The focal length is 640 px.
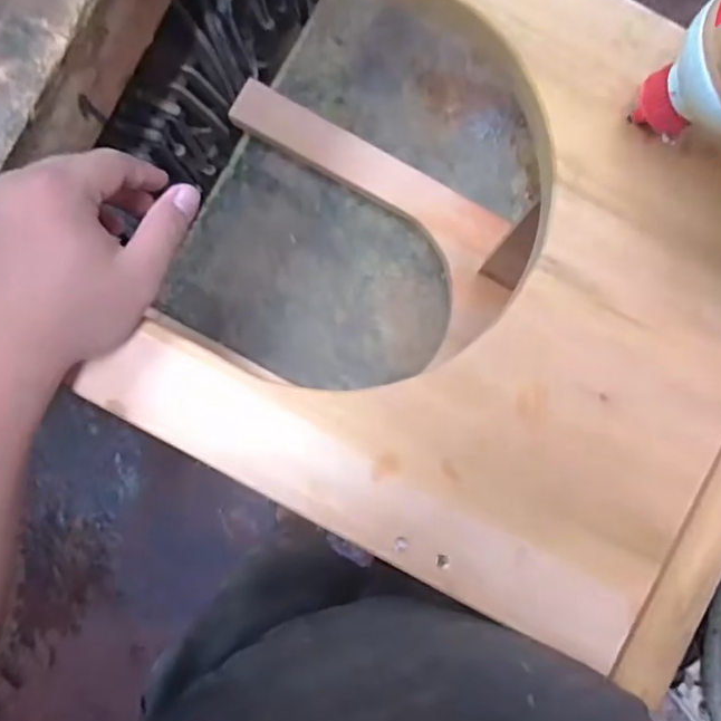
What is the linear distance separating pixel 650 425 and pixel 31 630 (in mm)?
1281

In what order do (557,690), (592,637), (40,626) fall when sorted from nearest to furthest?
(557,690)
(592,637)
(40,626)

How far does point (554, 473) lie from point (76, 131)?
49.5 centimetres

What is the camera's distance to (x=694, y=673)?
113.2 centimetres

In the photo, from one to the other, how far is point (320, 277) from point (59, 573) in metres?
0.86

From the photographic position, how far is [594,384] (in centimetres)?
37.7

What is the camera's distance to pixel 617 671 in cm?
36.6

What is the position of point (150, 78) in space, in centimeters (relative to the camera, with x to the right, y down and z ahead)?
(-23.0, -31.3, 72.9)

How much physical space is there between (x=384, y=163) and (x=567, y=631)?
2.008 ft

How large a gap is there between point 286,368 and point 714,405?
0.54 metres

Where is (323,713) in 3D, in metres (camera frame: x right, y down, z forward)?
(-0.014, 0.149, 0.269)

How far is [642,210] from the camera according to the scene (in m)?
0.38

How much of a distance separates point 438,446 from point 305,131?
1.874 feet

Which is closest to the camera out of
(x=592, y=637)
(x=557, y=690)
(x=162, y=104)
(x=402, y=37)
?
(x=557, y=690)

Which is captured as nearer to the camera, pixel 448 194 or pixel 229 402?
pixel 229 402

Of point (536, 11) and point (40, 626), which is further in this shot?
point (40, 626)

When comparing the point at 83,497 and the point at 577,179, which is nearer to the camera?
the point at 577,179

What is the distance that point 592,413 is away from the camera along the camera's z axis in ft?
1.23

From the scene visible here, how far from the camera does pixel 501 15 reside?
39.4 centimetres

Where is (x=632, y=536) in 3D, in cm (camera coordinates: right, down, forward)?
(16.1, 10.3, 36.5)

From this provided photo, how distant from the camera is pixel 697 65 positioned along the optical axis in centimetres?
30.5

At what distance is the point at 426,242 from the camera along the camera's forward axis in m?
0.84

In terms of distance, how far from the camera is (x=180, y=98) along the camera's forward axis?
29.97 inches
